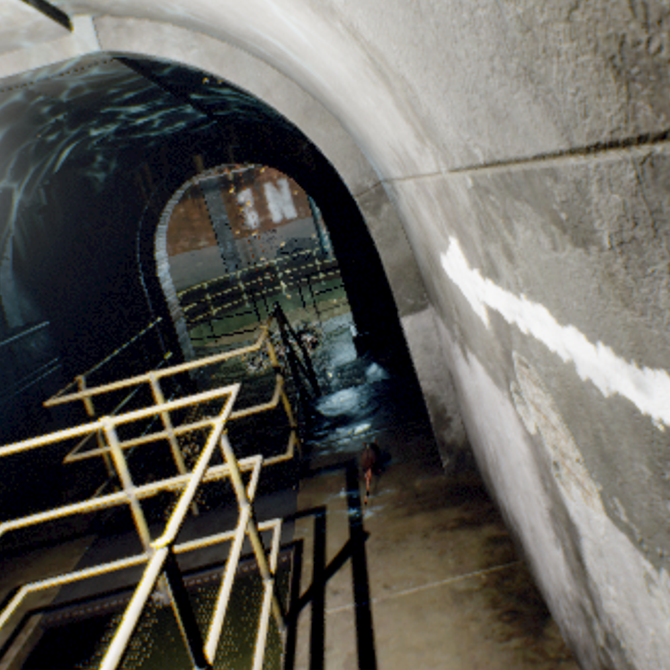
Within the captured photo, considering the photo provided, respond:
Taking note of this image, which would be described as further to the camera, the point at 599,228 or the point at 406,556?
the point at 406,556

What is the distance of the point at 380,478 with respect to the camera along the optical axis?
5312 millimetres

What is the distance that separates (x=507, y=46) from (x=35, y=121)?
6638 millimetres

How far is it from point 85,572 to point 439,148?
393 centimetres

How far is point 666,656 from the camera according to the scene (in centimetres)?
165

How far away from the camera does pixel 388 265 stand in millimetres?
4693

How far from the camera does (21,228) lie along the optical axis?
9.42 metres

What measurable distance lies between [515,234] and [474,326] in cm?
137

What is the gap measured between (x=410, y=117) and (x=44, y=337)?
8549 mm

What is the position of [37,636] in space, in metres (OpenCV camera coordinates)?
(-2.01, 2.01, 4.64)

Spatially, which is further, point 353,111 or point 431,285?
point 431,285

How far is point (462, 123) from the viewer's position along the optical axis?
1.50 meters

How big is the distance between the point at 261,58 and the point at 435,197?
234 centimetres

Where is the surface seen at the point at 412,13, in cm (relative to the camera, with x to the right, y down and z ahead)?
(16, -65, 126)

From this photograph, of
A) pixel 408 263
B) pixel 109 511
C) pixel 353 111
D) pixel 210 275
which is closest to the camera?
pixel 353 111

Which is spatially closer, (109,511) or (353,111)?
(353,111)

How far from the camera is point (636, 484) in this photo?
1.43 meters

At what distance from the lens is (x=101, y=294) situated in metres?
11.4

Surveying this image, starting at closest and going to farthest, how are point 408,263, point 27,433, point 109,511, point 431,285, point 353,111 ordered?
point 353,111 → point 431,285 → point 408,263 → point 109,511 → point 27,433

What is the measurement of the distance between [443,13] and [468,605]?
3216 mm

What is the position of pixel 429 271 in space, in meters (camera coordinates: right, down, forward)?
(0.57, -0.40, 3.96)

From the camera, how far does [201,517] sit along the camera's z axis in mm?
5572

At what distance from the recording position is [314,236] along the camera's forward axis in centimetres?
2649
